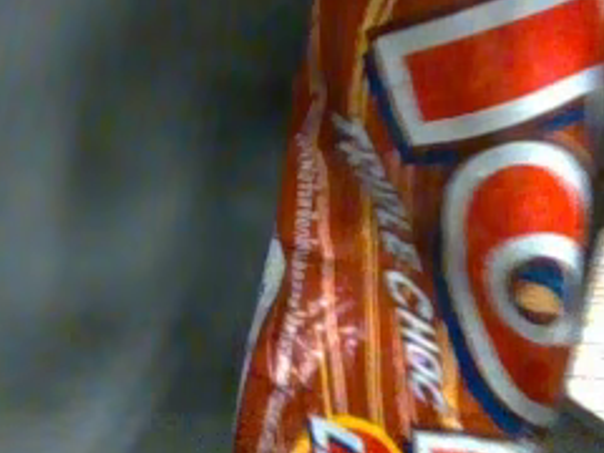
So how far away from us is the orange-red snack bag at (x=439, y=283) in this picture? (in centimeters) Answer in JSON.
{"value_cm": 9.3}
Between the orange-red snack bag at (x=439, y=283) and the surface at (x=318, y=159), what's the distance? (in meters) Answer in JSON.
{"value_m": 0.020}
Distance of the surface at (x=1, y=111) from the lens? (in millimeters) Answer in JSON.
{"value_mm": 110}
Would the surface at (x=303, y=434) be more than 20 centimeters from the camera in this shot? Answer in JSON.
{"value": false}
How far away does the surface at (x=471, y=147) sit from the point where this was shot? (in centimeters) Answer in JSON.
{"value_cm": 9.1}
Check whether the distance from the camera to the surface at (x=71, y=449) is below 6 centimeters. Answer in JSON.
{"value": false}
